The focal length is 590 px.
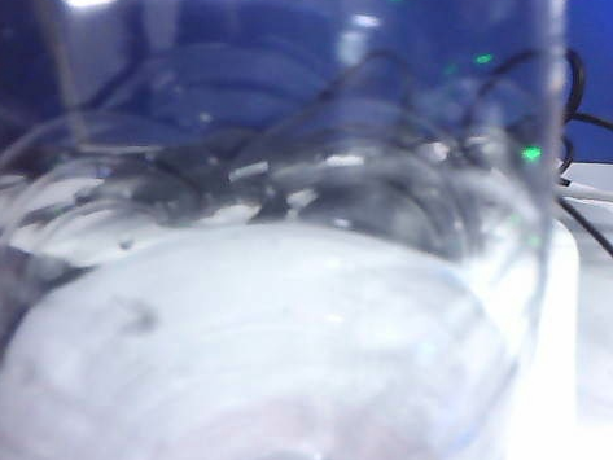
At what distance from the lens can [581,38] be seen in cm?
40.9

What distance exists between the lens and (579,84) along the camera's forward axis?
11.99 inches

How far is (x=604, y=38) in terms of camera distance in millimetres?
402

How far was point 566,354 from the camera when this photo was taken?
239 millimetres

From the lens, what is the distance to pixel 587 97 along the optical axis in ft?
1.39

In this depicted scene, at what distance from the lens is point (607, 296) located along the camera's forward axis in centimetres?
33.5

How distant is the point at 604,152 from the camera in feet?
1.48
